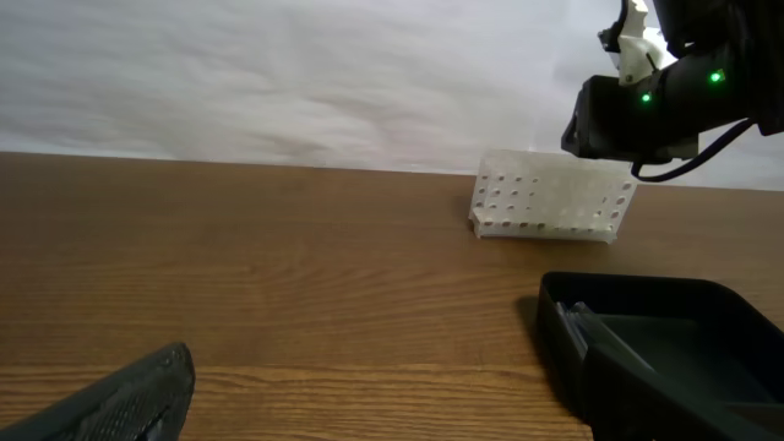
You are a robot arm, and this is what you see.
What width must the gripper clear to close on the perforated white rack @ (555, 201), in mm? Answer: approximately 105 millimeters
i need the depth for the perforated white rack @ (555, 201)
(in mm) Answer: approximately 471 millimeters
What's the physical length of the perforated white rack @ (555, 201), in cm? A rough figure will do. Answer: approximately 19 centimeters
